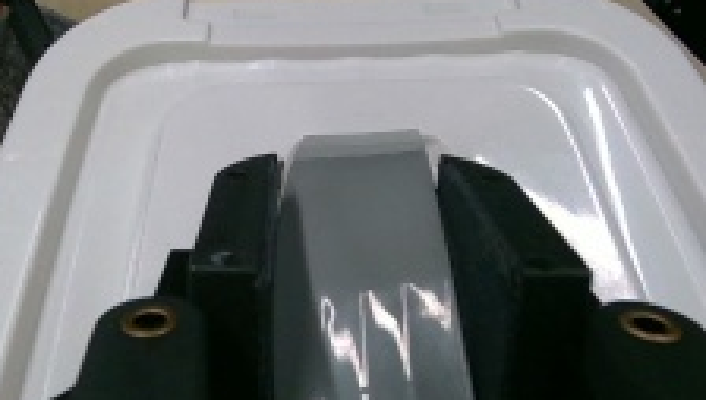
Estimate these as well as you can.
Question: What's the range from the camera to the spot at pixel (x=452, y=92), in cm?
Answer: about 17.8 centimetres

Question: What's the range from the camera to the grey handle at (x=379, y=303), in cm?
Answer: about 8.2 centimetres

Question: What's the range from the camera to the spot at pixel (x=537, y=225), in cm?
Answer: about 8.2 centimetres

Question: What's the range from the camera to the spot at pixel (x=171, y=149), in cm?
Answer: about 16.0 centimetres

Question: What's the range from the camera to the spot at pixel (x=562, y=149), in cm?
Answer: about 17.0 centimetres

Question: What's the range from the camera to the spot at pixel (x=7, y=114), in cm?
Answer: about 37.3 centimetres

